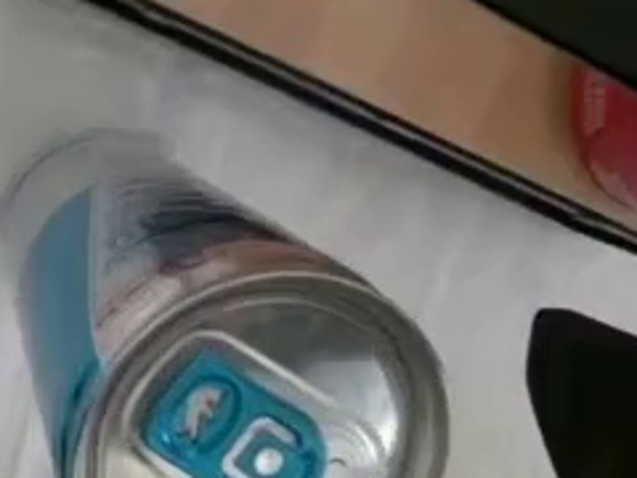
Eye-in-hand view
(1) Measure how much further back the spot at pixel (x=152, y=298) is relative to the spot at pixel (x=622, y=51). Tell me briefly.
Solution: 0.045 meters, approximately.
(2) distance the spot at pixel (x=269, y=285) and the spot at pixel (x=622, y=51)
Tell me briefly.
Solution: ~0.058 meters
(3) the depth at the spot at pixel (x=582, y=407)? Tell me briefly.
Solution: Roughly 0.099 meters from the viewpoint.
(4) camera to the spot at pixel (x=269, y=285) distance pls
Tell me briefly.
Solution: The depth is 0.112 meters.
